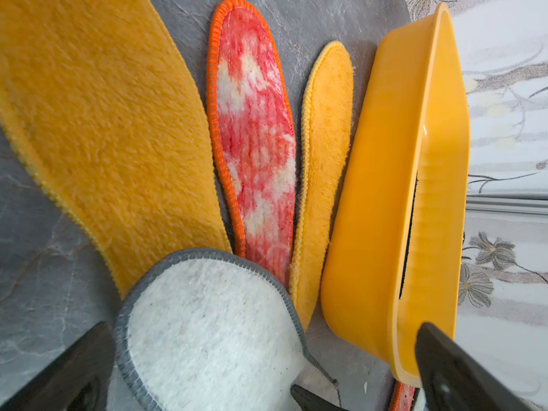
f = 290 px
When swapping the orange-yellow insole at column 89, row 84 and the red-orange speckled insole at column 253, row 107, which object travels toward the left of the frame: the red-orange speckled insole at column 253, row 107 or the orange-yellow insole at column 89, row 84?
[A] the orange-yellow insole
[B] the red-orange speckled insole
[B]

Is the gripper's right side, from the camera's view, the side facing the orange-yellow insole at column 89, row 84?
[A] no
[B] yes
[A]

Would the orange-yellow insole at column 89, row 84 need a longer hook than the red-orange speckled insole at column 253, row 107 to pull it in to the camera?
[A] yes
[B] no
[B]

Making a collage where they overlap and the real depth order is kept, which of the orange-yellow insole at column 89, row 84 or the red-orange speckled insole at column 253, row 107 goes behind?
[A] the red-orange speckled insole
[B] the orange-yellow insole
[A]

